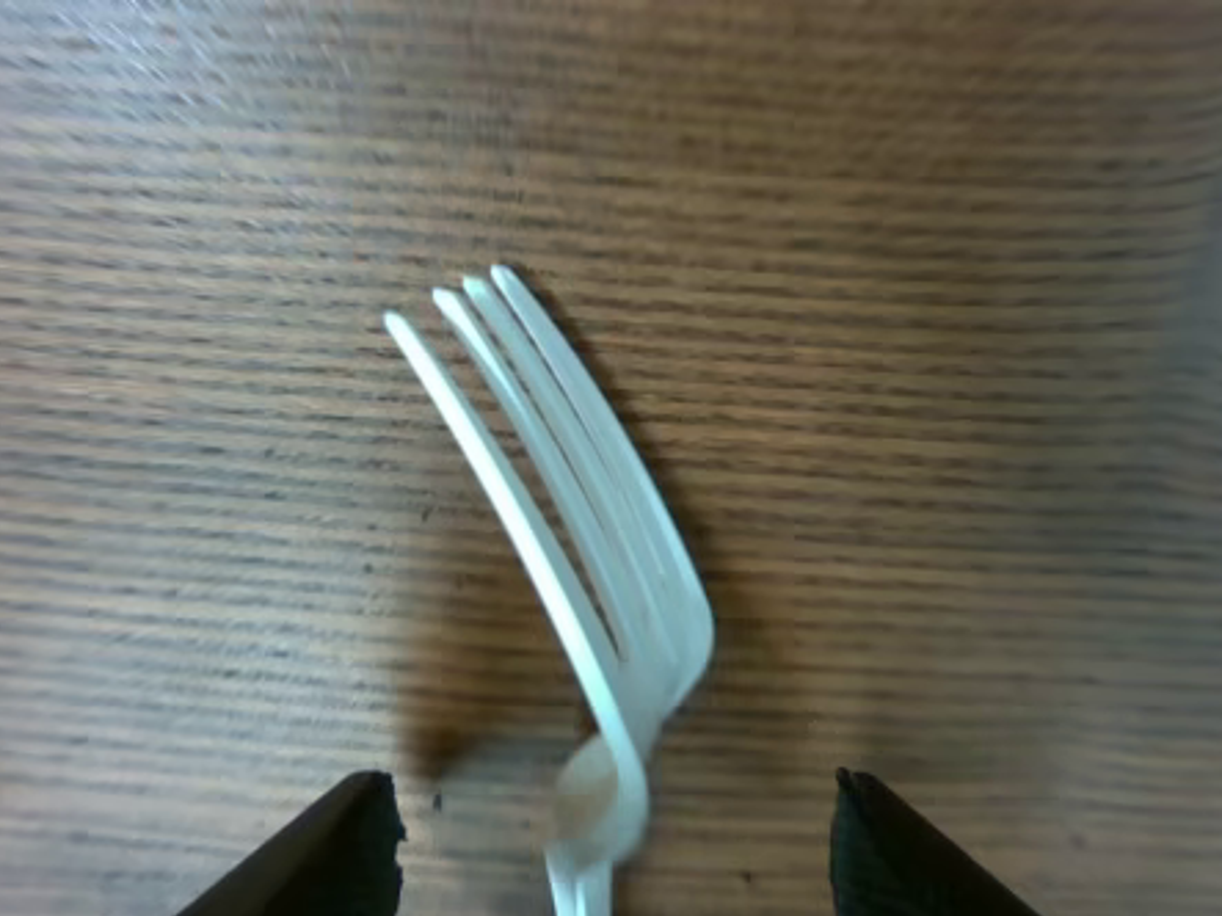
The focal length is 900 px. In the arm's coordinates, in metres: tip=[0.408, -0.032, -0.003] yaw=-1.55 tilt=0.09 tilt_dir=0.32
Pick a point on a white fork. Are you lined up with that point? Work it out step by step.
White fork: at (638, 644)
Where the gripper would land: (611, 776)
Gap right in the image ≈ 0.002 m
Gap up in the image ≈ 0.017 m
Image right, in the arm's axes = (cos(yaw), sin(yaw)) = (cos(-1.55), sin(-1.55)) = (0.021, -1.000)
Image up, in the arm's axes = (-sin(yaw), cos(yaw)) = (1.000, 0.021)
Move = gap right · image right + gap up · image up = 0.002 · (0.021, -1.000) + 0.017 · (1.000, 0.021) = (0.017, -0.002) m
Target = tip + move = (0.408, -0.032) + (0.017, -0.002) = (0.425, -0.034) m
Length of the move = √(0.017² + (-0.002)²) = 0.017 m
Lined up (within 0.02 m)? 0.017 < 0.02, so yes
